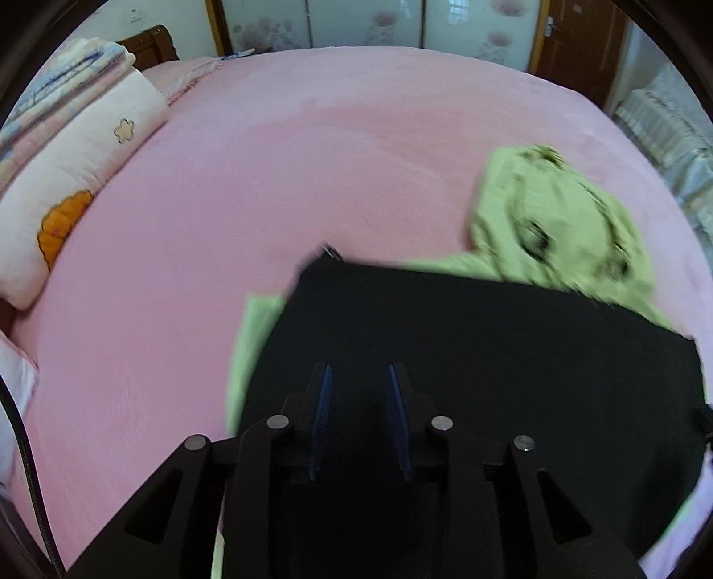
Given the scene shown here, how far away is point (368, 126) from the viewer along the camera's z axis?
0.313m

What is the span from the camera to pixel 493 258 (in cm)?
19.7

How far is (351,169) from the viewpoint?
264 millimetres

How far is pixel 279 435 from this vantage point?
7.1 centimetres

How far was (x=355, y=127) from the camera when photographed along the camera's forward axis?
0.313 metres

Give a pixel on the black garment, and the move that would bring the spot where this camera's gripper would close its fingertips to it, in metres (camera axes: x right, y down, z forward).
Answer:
(446, 334), offset (0.060, -0.014, 0.040)

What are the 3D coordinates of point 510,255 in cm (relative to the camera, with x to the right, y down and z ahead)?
(12.5, -3.7, 19.1)

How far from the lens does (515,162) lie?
0.734 ft

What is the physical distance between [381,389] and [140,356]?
201 mm

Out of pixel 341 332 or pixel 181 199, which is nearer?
pixel 341 332

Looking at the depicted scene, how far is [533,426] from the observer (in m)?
0.134

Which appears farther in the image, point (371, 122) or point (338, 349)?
point (371, 122)

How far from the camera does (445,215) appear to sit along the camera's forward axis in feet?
0.745

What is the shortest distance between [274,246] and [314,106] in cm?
30.7

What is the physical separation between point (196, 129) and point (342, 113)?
0.281 m

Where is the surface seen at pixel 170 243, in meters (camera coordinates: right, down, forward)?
(-0.188, -0.061, 0.232)

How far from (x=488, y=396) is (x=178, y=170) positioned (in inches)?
17.51

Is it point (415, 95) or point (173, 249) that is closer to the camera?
point (173, 249)
